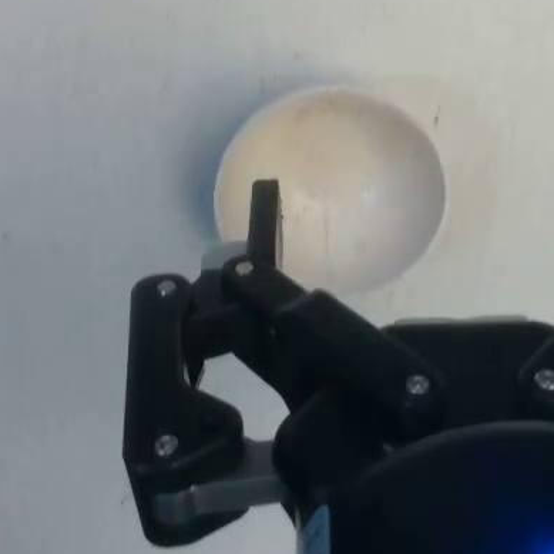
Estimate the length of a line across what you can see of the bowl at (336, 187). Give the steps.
True size ~ 11.7 cm
Edges: (237, 133), (430, 241)
Apparent size = sqrt((430 - 237)**2 + (241 - 133)**2) = 221 px
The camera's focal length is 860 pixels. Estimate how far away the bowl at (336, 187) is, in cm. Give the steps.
Distance = focal length * true size / apparent size = 860 * 11.7 / 221 = 45.5 cm
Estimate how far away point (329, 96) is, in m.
0.454
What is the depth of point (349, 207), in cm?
49.0
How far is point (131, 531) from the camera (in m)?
0.652
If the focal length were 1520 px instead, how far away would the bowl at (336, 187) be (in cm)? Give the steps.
Distance = focal length * true size / apparent size = 1520 * 11.7 / 221 = 80.5 cm
